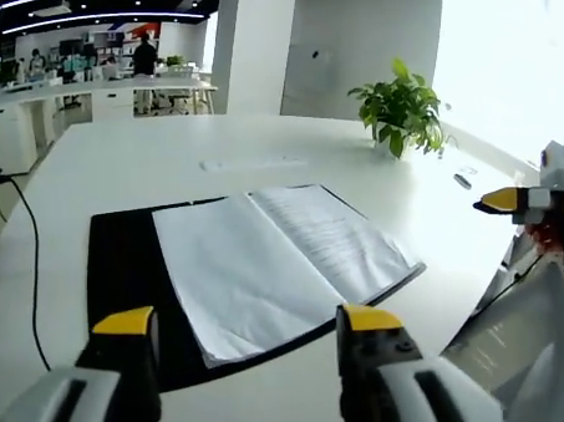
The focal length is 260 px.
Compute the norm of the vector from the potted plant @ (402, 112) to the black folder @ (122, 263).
About 0.932m apart.
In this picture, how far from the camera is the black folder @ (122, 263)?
I'd estimate 0.301m.
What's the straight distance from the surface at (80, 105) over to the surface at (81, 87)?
About 2.914m, straight-line.
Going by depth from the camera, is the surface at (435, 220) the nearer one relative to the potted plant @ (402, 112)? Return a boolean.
true
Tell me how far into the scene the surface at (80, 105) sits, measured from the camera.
It's about 3.725m away.
